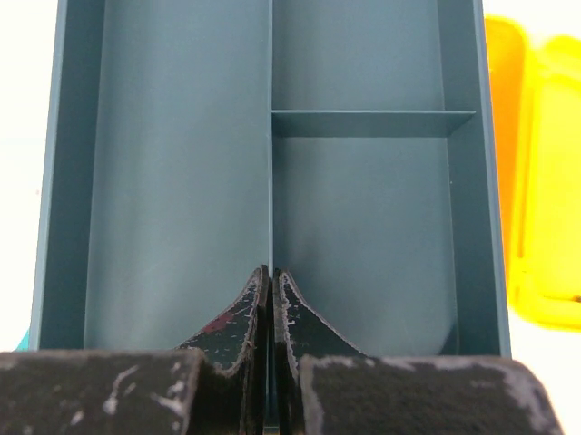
How far is pixel (400, 249) from me, looking through this camera? Measure in metres.

0.160

Is pixel (330, 318) more than 0.07 meters from where the picture was taken?

yes

Is the separation between pixel (228, 274) and the camera under 0.22 meters?

yes

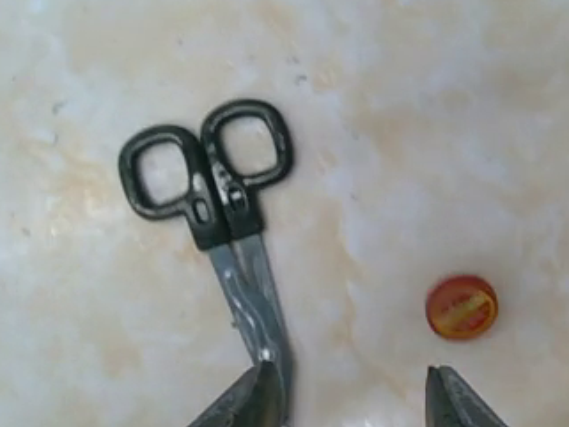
How far is pixel (23, 227) from me, looking through this camera? Measure in metres.

0.293

Is pixel (286, 326) more than 0.2 meters from where the picture was taken?

yes

Is the separation between pixel (256, 62) and the camera under 0.5 meters?

yes

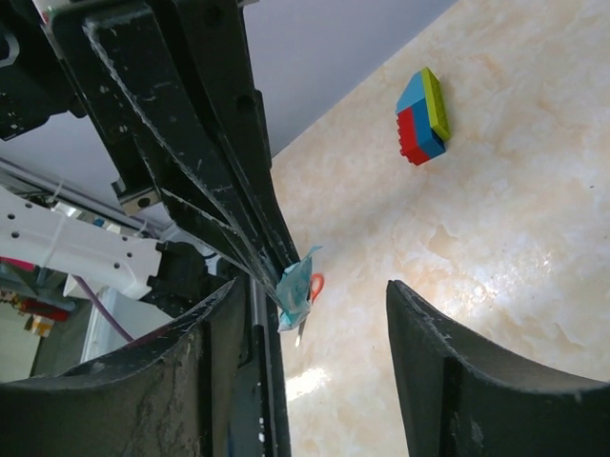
How far is pixel (26, 186) from me, looking through this camera? Measure in metres.

0.763

Is pixel (59, 134) more than 2 meters from where the picture was taken?

no

Is the separation between pixel (84, 121) and the camera under 2 meters?

yes

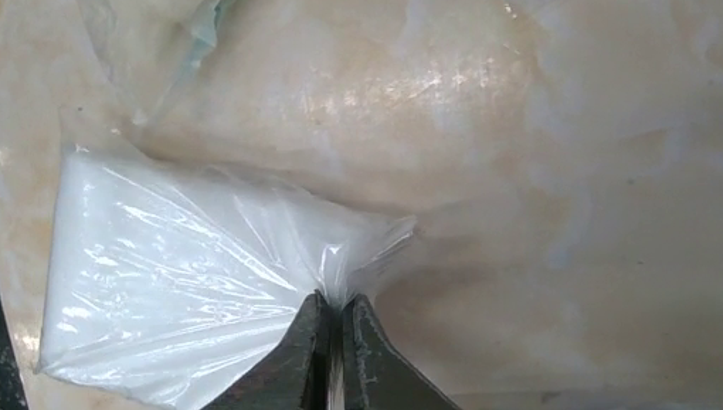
How far is pixel (192, 383) from me, looking through this camera? Measure in metres.

0.172

Is pixel (380, 142) more than 0.3 meters from where the picture was taken?

no

Is the separation between pixel (684, 234) and the camera under 0.07 meters?

no

